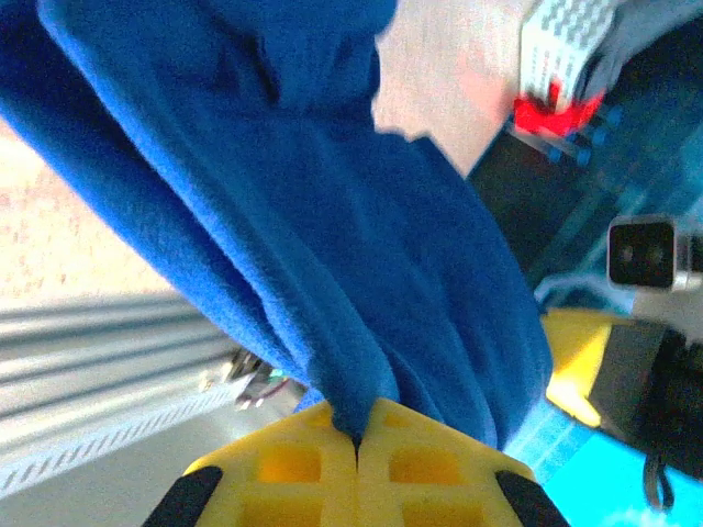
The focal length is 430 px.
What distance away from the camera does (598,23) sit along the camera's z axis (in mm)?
451

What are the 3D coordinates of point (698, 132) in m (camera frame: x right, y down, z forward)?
(0.511, -0.193, 0.624)

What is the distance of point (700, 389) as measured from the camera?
0.20 m

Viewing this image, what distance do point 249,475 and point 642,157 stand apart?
773mm

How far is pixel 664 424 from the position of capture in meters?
0.21

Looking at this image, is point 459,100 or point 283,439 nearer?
point 283,439

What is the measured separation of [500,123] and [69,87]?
25.47 inches

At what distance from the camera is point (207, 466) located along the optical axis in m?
0.06

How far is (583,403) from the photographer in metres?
0.20

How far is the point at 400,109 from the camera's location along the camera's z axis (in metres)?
0.38

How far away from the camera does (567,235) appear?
2.259ft

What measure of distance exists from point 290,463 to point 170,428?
41.3 cm

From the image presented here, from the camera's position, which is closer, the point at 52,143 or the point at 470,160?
the point at 52,143

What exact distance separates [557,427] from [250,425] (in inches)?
17.19

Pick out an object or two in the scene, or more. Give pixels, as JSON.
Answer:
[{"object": "blue t-shirt", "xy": [363, 253]}]

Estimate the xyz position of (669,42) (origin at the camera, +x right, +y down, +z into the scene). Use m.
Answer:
(0.480, -0.333, 0.639)

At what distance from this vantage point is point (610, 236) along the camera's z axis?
0.26m

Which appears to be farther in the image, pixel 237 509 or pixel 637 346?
pixel 637 346
